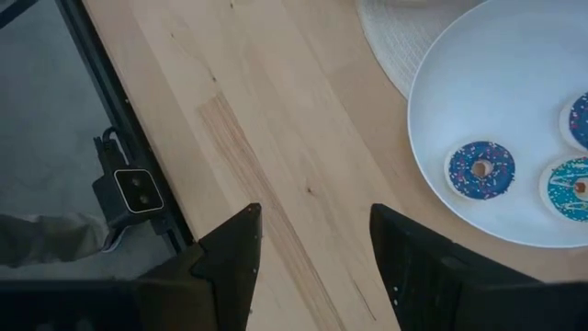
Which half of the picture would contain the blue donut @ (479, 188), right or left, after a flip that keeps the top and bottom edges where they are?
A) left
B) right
A
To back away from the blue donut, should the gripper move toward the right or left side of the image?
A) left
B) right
A
